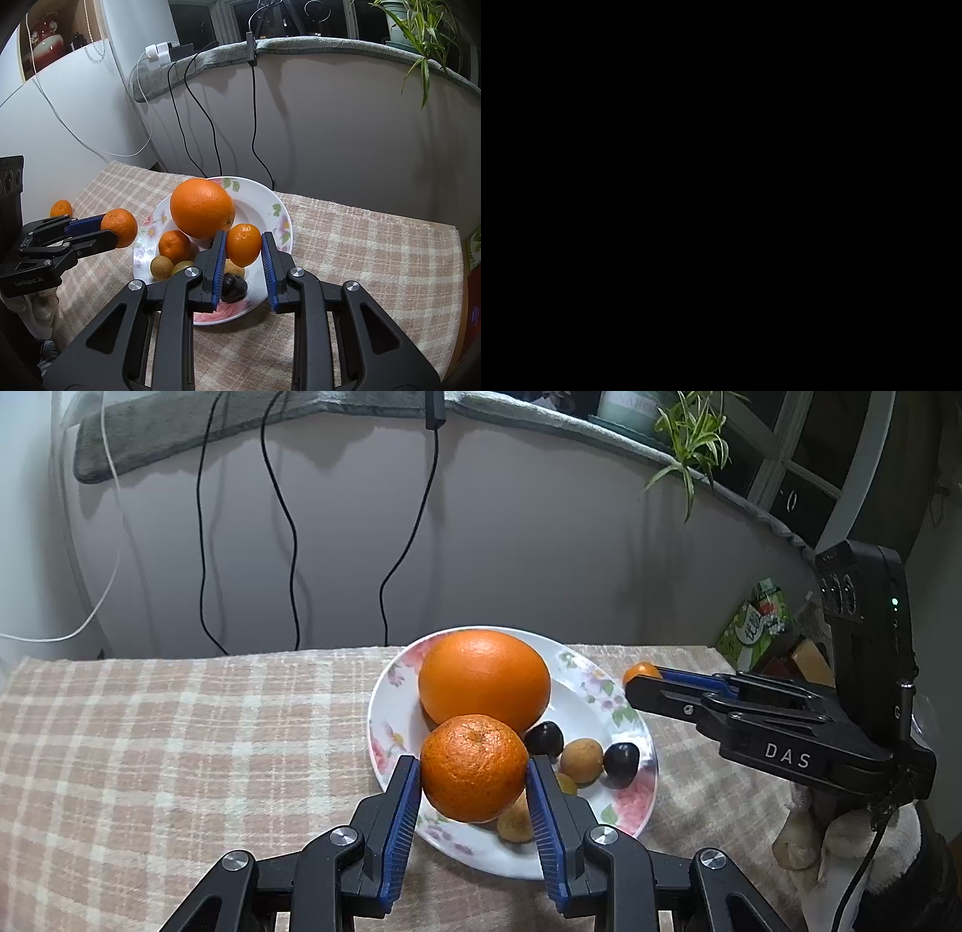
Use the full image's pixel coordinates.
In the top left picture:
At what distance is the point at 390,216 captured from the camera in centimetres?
17.7

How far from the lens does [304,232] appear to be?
196mm

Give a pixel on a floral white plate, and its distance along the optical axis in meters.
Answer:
(281,211), 0.184 meters

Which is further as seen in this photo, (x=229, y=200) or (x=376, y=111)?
(x=376, y=111)

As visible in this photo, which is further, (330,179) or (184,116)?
(184,116)

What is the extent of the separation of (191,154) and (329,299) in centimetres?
55.7

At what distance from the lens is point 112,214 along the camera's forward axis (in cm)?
14.0

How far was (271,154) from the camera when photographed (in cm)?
42.8

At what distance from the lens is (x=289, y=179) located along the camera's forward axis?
45.6 cm

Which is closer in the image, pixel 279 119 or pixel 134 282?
pixel 134 282

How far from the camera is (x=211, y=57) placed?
29.4cm

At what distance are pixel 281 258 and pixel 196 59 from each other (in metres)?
0.399

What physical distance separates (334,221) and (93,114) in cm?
63.6

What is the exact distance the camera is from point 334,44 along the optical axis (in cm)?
19.6

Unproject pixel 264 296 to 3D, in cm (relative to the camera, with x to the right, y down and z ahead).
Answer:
(1.7, 8.2, 12.5)

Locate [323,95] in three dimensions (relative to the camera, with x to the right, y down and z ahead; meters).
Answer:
(0.145, -0.169, 0.275)

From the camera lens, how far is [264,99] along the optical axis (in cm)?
33.4

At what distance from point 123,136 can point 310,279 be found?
639 millimetres

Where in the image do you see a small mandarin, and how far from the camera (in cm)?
(244, 244), 10.9 cm
